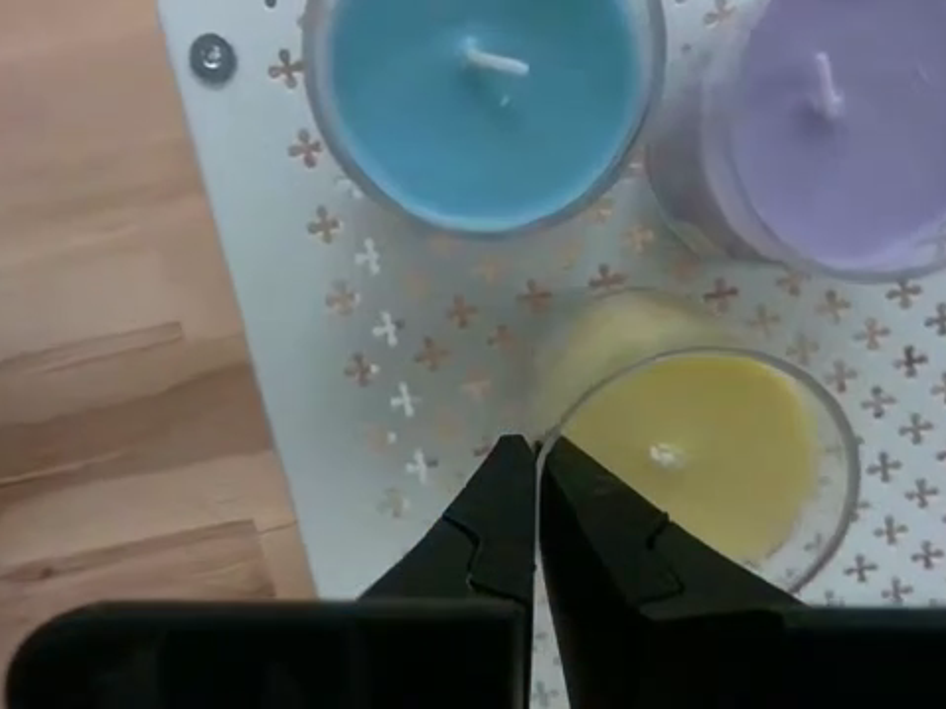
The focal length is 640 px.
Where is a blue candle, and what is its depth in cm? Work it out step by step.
Pixel: (480, 95)
Edges: (318, 116), (642, 116)
Size in pixels = 642 - 318 = 324 px
True size: about 5.0 cm
Depth = focal length * true size / size in pixels = 640 * 5.0 / 324 = 9.9 cm
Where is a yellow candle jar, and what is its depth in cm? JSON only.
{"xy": [709, 423], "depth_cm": 11.4}
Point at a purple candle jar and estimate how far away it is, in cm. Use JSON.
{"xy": [850, 155], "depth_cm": 10.2}
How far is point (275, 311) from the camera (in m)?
0.139
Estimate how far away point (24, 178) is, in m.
0.277
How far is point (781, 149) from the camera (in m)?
0.102
